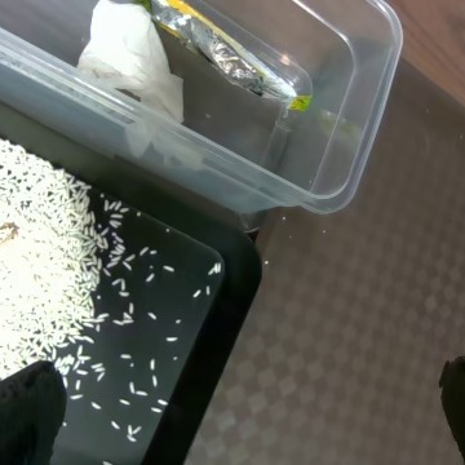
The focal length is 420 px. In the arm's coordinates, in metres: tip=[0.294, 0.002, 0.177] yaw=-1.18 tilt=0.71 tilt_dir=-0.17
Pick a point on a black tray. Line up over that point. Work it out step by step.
Black tray: pixel (196, 243)
Spot straight below the gripper: (126, 321)
Gap right in the picture ≈ 0.045 m
Gap up in the picture ≈ 0.051 m
Picture right, in the arm's axes = (cos(yaw), sin(yaw)) = (cos(-1.18), sin(-1.18)) = (0.381, -0.925)
Picture up, in the arm's axes = (-sin(yaw), cos(yaw)) = (0.925, 0.381)
Move = gap right × picture right + gap up × picture up = 0.045 × (0.381, -0.925) + 0.051 × (0.925, 0.381) = (0.064, -0.022) m
Target = tip + move = (0.294, 0.002) + (0.064, -0.022) = (0.358, -0.020) m
Distance to move = √(0.064² + (-0.022)²) = 0.068 m
Lined up to begin with (within 0.02 m)? 0.068 ≥ 0.02, so no
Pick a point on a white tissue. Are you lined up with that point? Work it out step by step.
White tissue: pixel (124, 60)
Spot straight below the gripper: (126, 321)
Gap right in the picture ≈ -0.012 m
Gap up in the picture ≈ 0.155 m
Picture right, in the arm's axes = (cos(yaw), sin(yaw)) = (cos(-1.18), sin(-1.18)) = (0.381, -0.925)
Picture up, in the arm's axes = (-sin(yaw), cos(yaw)) = (0.925, 0.381)
Move = gap right × picture right + gap up × picture up = -0.012 × (0.381, -0.925) + 0.155 × (0.925, 0.381) = (0.139, 0.070) m
Target = tip + move = (0.294, 0.002) + (0.139, 0.070) = (0.433, 0.072) m
Distance to move = √(0.139² + 0.070²) = 0.156 m
Lined up (within 0.02 m)? 0.156 ≥ 0.02, so no
